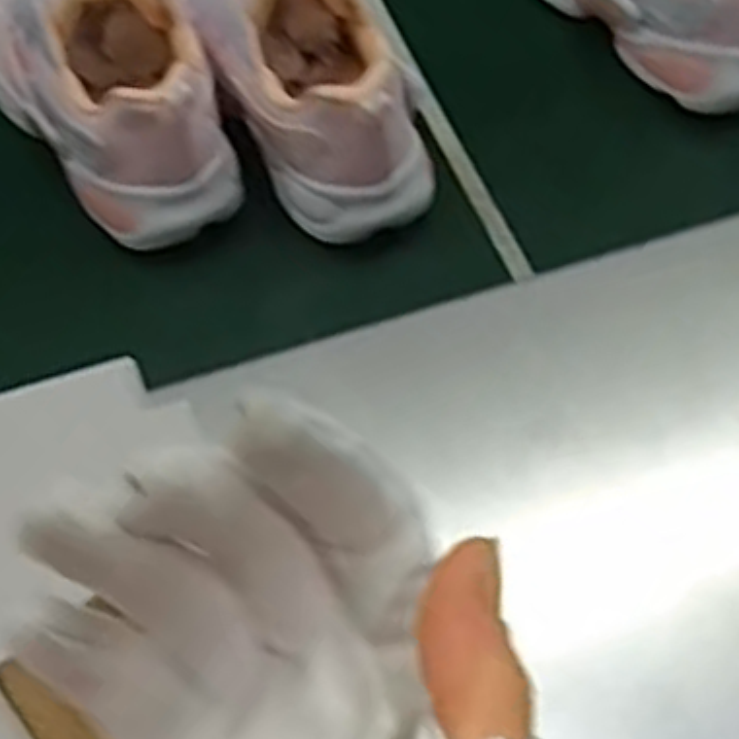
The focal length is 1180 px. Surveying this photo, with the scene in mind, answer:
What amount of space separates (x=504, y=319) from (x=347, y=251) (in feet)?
0.330

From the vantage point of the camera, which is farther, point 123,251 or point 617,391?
point 123,251

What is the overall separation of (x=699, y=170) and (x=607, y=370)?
0.668 ft

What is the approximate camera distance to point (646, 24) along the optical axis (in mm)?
625

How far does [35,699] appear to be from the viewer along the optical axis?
0.364 m

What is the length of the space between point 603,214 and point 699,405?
0.671 feet

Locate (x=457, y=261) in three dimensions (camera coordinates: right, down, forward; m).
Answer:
(0.043, -0.053, 0.577)

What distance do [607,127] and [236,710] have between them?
1.706 ft

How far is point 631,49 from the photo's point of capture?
0.640 meters

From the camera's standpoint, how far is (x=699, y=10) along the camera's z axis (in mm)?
594

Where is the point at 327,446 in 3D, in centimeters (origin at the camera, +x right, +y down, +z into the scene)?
(-0.7, 1.3, 20.4)

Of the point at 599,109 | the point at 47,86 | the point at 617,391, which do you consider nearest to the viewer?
the point at 617,391

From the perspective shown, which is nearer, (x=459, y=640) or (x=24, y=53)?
(x=459, y=640)

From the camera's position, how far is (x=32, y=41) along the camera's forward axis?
0.568 meters

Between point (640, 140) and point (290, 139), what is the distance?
226 millimetres

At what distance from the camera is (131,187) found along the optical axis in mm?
555

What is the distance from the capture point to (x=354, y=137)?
52.8 centimetres

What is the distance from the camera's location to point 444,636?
19.6cm

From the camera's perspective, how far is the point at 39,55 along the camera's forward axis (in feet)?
1.845

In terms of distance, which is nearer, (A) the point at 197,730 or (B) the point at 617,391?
(A) the point at 197,730

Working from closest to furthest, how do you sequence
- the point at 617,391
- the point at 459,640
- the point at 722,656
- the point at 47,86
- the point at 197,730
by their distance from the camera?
the point at 459,640 → the point at 197,730 → the point at 722,656 → the point at 617,391 → the point at 47,86

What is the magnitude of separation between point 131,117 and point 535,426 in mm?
221

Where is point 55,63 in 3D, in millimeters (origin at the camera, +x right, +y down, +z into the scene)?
(-144, -141, 543)
